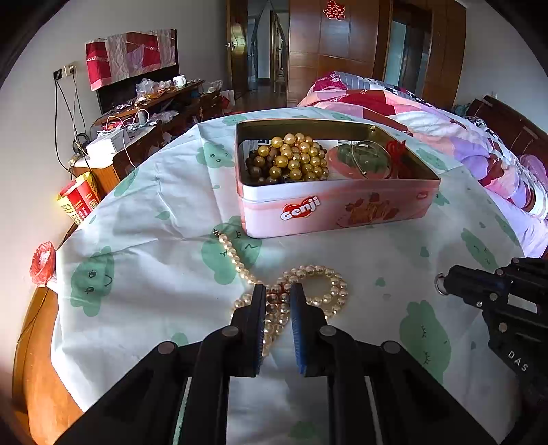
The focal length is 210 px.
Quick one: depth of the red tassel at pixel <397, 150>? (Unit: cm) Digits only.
20.9
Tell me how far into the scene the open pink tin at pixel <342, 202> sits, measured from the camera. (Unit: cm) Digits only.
15.2
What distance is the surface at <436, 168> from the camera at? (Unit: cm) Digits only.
25.9
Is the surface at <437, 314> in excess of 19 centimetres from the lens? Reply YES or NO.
NO
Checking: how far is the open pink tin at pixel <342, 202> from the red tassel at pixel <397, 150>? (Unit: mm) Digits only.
136
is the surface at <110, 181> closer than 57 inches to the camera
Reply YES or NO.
YES
